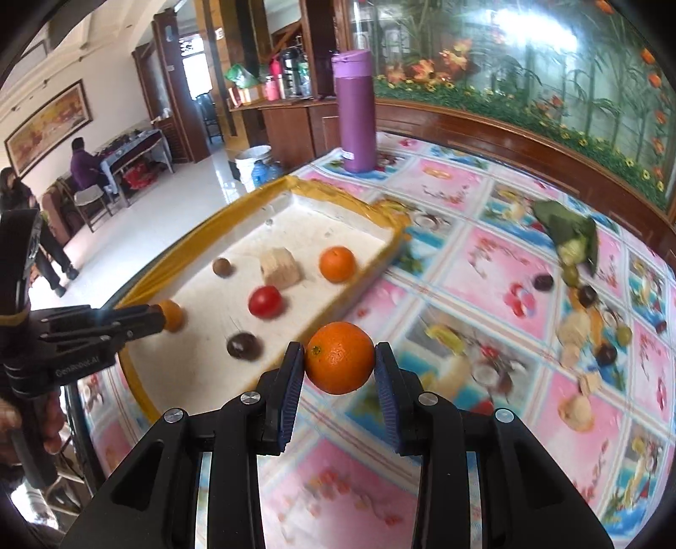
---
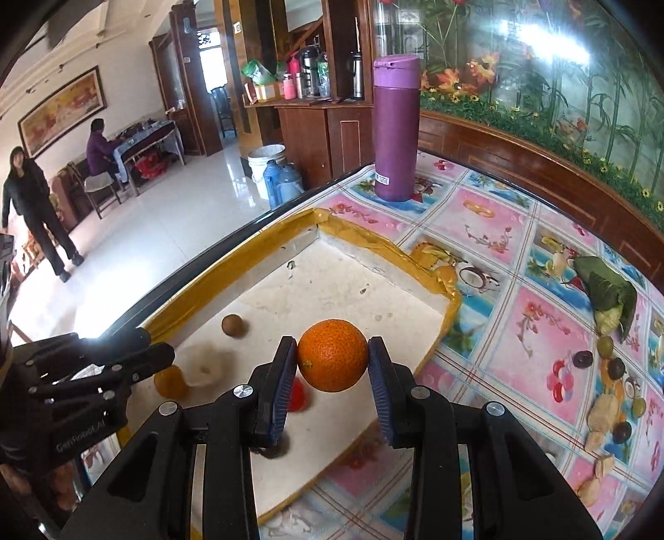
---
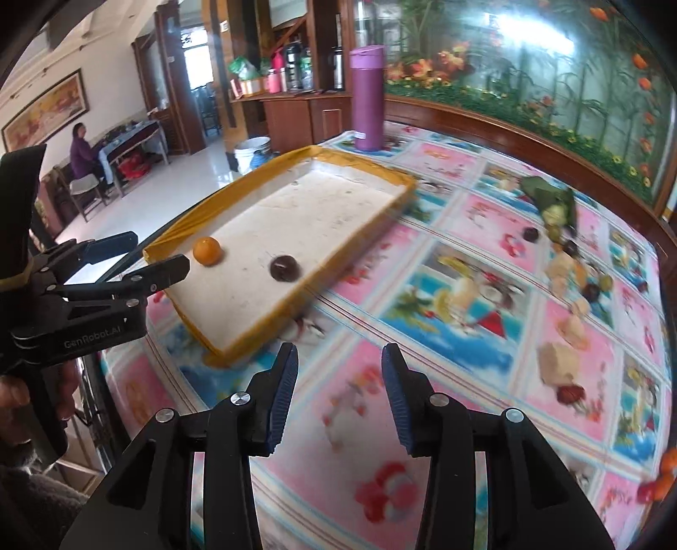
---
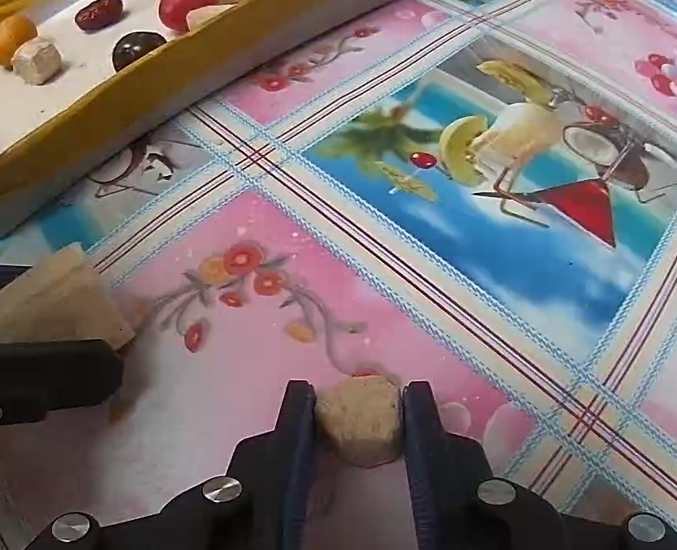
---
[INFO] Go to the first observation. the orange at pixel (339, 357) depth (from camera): 11cm
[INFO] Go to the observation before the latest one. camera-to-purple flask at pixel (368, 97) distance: 39cm
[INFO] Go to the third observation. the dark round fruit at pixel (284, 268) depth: 24cm
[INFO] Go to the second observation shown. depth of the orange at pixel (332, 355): 10cm
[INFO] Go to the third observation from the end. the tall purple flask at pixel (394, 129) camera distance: 29cm
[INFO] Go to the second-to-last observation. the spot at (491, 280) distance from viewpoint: 23cm
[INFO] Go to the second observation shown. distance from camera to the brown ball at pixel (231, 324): 22cm
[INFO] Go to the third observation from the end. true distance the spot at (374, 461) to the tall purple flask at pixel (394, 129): 36cm
